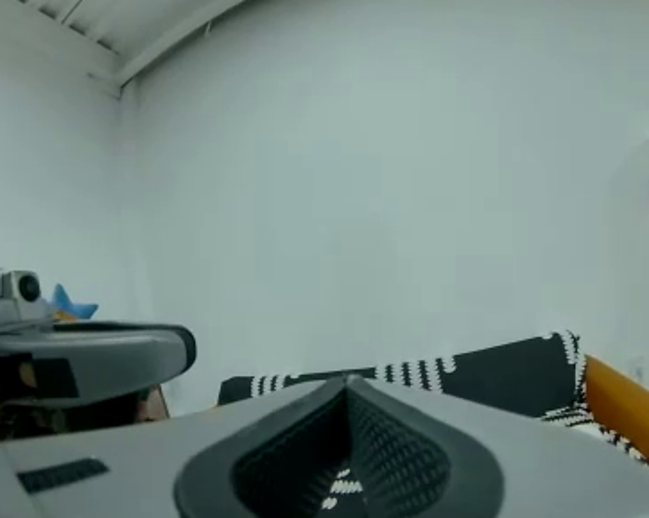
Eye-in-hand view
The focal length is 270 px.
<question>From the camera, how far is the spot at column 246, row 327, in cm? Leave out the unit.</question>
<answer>130.0</answer>
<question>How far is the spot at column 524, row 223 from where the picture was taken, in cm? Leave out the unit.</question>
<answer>88.0</answer>
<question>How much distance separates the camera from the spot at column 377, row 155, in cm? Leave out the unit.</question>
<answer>107.4</answer>
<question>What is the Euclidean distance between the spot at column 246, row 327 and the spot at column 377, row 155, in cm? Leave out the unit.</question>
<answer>101.0</answer>
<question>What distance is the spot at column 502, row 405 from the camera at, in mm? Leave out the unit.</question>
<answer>804</answer>
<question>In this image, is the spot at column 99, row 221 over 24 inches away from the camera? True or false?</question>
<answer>True</answer>
